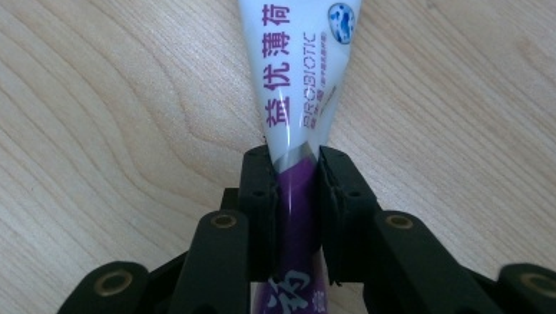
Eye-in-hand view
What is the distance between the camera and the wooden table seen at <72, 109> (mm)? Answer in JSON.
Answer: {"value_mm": 118}
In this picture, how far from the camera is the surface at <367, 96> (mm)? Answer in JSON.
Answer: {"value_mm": 119}
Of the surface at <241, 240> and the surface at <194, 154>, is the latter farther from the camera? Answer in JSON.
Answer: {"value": true}
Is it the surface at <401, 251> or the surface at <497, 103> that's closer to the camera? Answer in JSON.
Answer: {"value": "surface at <401, 251>"}
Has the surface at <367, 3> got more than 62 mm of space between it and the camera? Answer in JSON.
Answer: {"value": true}
